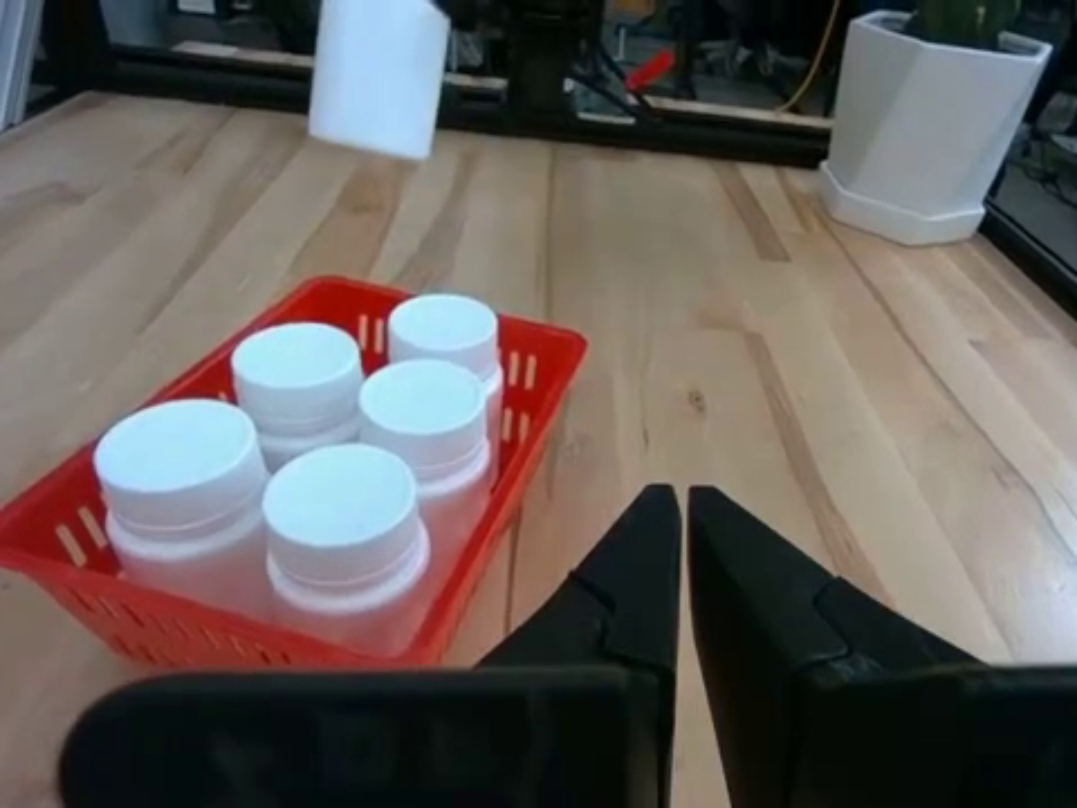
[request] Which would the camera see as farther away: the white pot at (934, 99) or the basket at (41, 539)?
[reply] the white pot
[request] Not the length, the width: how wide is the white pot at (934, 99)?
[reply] 12.4 centimeters
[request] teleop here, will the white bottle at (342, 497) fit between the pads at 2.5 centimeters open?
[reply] no
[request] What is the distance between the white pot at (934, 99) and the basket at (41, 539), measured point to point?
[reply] 52.4 centimeters
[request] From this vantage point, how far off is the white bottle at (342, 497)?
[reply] 17.7 centimeters
